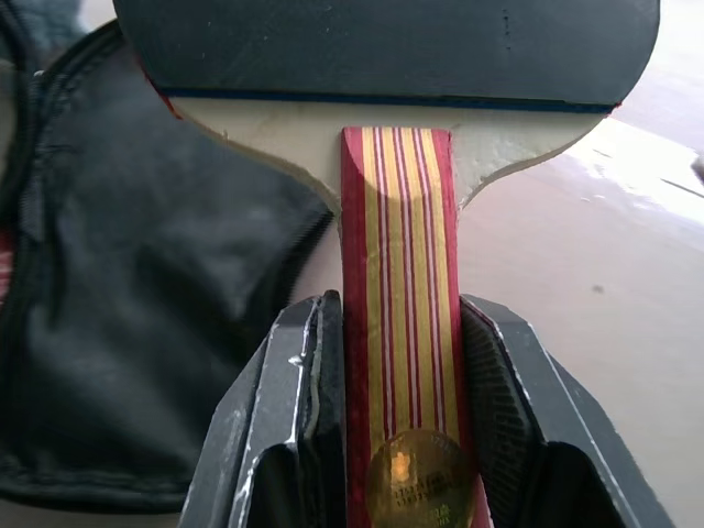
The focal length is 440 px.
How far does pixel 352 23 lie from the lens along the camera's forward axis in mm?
102

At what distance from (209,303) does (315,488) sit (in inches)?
5.45

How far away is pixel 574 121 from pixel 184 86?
0.095 metres

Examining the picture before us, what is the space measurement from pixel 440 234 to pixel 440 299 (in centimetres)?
1.4

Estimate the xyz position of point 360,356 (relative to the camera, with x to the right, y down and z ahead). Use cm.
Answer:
(0.3, 1.8, 8.4)

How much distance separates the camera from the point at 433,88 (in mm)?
104

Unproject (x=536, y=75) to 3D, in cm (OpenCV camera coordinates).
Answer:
(4.7, -4.6, 10.6)

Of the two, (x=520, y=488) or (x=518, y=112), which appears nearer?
(x=520, y=488)

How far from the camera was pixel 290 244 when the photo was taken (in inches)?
7.80

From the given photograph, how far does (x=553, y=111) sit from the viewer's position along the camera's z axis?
10.8 cm

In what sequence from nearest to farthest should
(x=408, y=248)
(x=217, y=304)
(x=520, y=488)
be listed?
1. (x=520, y=488)
2. (x=408, y=248)
3. (x=217, y=304)

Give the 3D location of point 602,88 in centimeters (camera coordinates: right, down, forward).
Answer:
(6.4, -4.4, 10.7)

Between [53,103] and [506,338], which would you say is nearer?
[506,338]

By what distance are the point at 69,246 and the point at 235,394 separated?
17.9cm

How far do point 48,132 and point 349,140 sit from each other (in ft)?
0.703

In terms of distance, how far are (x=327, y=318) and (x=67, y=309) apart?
0.514ft

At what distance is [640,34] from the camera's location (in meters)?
0.108

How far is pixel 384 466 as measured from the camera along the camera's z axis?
3.10 inches

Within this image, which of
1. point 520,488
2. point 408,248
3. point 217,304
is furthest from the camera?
point 217,304

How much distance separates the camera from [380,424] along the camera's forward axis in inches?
3.16

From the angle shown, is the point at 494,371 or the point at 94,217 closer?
the point at 494,371

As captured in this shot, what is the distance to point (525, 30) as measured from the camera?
0.105 metres

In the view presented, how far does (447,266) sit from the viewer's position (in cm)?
8.8
